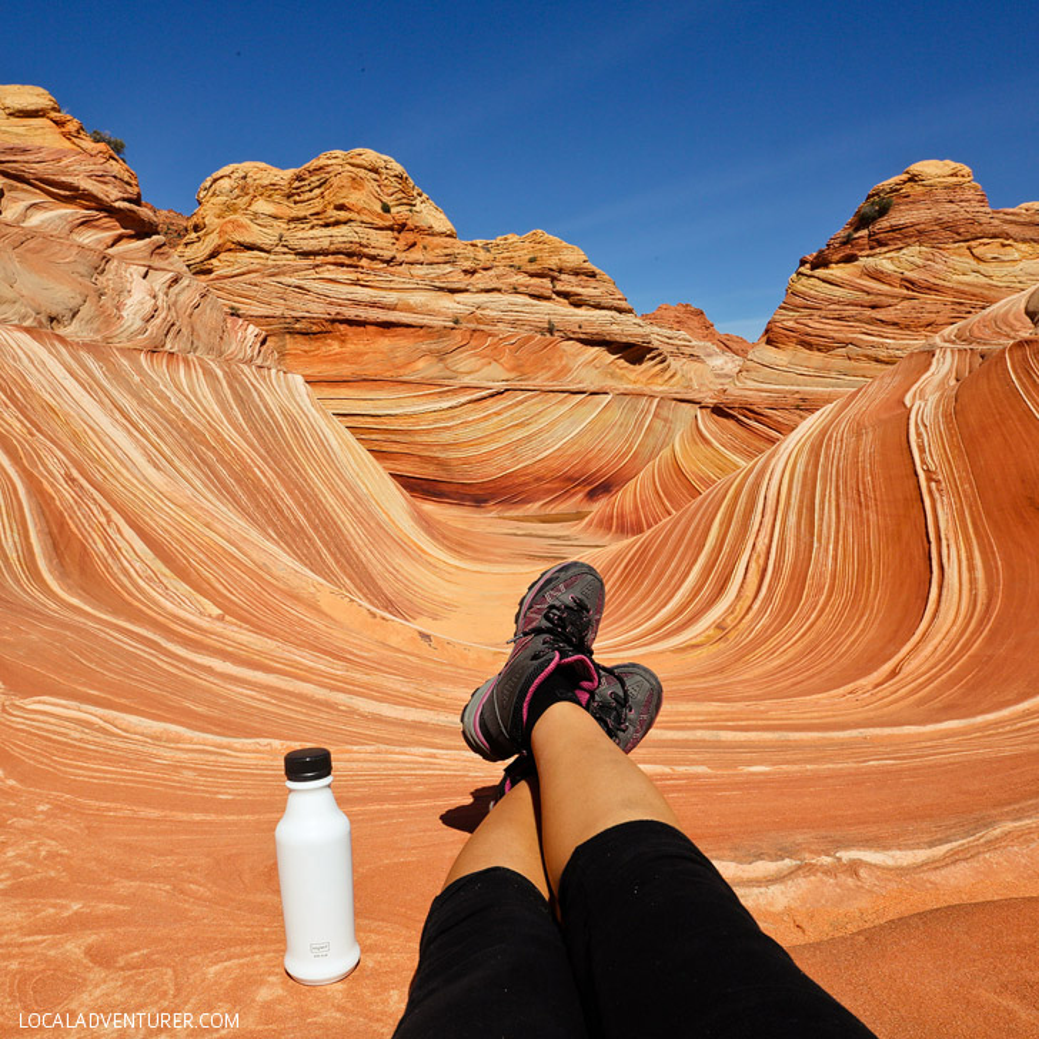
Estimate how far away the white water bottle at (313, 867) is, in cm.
102.0
